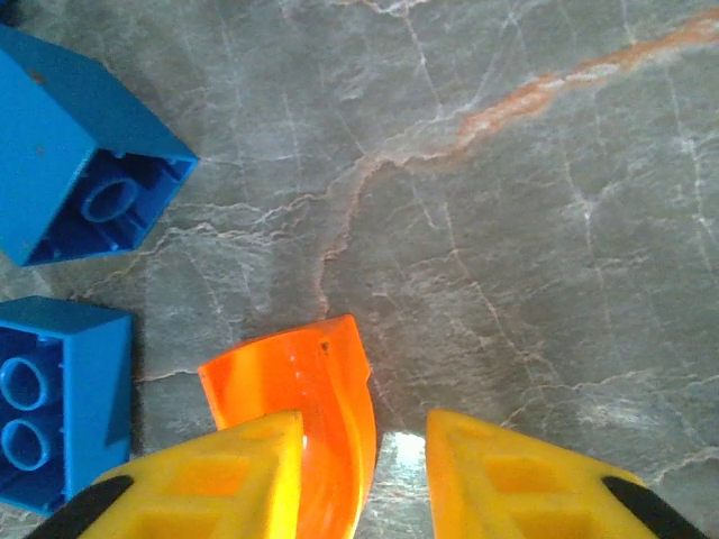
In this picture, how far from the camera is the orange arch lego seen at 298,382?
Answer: It's 9.5 cm away.
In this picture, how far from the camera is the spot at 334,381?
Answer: It's 8.9 cm away.
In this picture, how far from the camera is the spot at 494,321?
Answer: It's 9.7 cm away.
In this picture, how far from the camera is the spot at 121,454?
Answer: It's 11.8 cm away.
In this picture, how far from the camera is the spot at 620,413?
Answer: It's 9.3 cm away.
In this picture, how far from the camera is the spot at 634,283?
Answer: It's 8.9 cm away.
